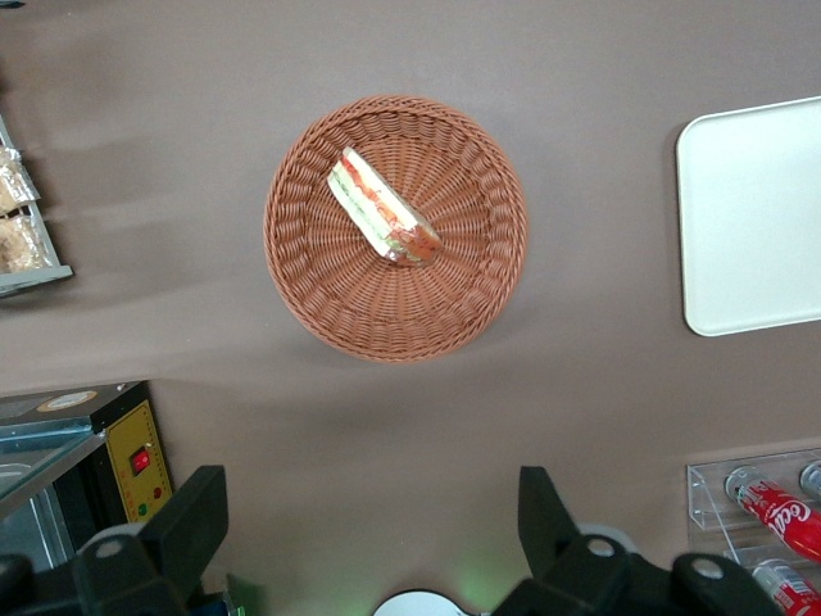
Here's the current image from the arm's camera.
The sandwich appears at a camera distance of 21.3 inches.
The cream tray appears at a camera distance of 23.5 inches.
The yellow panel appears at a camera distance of 22.7 inches.
